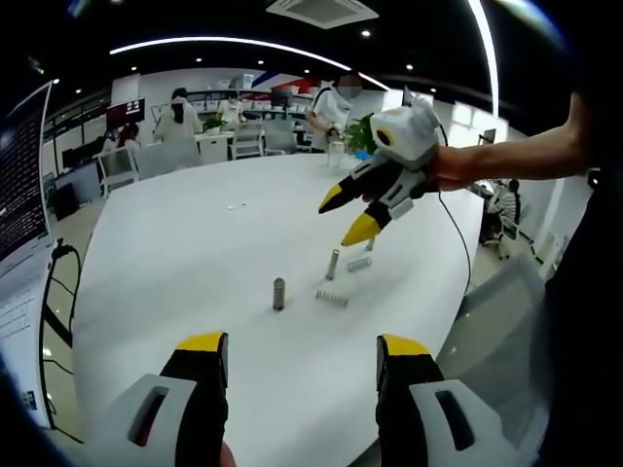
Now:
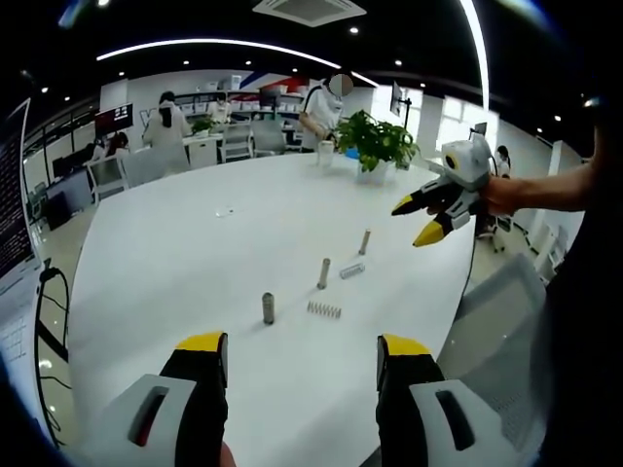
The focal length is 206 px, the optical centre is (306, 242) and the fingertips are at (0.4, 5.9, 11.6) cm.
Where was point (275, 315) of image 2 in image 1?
[285, 301]
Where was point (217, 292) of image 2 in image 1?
[227, 279]
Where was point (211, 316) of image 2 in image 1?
[218, 304]
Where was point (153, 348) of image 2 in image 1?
[158, 333]
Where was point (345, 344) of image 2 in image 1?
[350, 333]
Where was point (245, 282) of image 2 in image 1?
[254, 273]
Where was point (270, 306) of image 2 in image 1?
[280, 292]
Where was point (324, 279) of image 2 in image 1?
[332, 271]
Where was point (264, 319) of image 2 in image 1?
[273, 305]
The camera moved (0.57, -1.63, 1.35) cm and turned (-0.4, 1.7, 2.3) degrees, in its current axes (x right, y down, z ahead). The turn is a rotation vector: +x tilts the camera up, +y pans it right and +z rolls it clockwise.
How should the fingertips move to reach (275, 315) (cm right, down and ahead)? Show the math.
In image 1: (285, 301)
Lens distortion: too large to triangulate
Estimated depth ≈ 29.1 cm
Right of the camera ≈ -4.5 cm
Down from the camera ≈ 10.9 cm
From the fingertips = (right, down, depth) - fingertips = (-4.5, 10.9, 29.1) - (0.4, 5.9, 11.6) = (-4.9, 5.0, 17.5) cm
Between the fingers? no
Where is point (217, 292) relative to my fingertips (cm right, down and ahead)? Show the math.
In image 1: (227, 279)
Lens distortion: too large to triangulate
Estimated depth ≈ 31.4 cm
Right of the camera ≈ -14.7 cm
Down from the camera ≈ 8.3 cm
From the fingertips = (right, down, depth) - fingertips = (-14.7, 8.3, 31.4) - (0.4, 5.9, 11.6) = (-15.1, 2.4, 19.8) cm
Between the fingers? no
